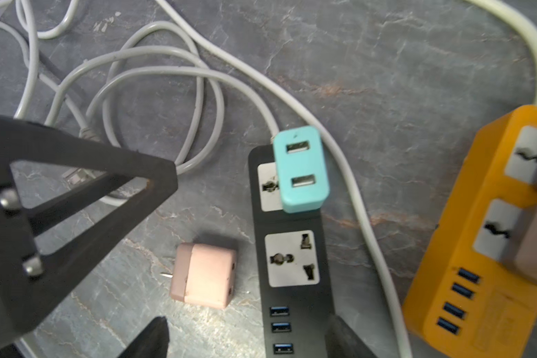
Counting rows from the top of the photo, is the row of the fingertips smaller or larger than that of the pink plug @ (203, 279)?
larger
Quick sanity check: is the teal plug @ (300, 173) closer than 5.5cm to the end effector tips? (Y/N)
N
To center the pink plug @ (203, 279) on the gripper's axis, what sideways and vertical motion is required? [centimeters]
3.0cm left, then 4.4cm down
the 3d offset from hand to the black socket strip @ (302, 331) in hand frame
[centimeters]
3.9cm right, then 5.7cm down, then 3.9cm forward
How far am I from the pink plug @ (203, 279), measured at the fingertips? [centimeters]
approx. 8.8cm
